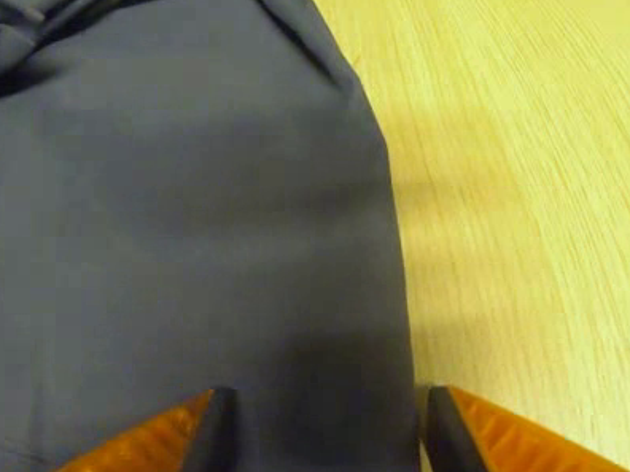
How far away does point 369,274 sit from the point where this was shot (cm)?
17.0 cm
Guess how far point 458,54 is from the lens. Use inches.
8.8 in
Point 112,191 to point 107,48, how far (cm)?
11.5 cm
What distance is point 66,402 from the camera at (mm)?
154 mm
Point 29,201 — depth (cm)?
19.9 cm
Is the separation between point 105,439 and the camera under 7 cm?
No
